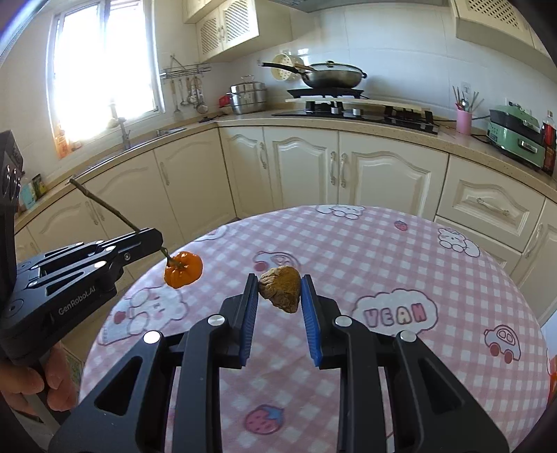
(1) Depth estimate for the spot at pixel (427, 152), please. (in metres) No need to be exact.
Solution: 0.53 m
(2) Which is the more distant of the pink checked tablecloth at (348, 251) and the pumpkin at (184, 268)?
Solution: the pink checked tablecloth
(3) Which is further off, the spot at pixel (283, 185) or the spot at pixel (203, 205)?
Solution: the spot at pixel (203, 205)
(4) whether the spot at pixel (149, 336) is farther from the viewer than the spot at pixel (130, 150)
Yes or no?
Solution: no
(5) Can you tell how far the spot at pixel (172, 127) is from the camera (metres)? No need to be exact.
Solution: 1.47 m
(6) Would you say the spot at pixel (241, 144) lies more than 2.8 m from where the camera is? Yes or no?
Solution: no
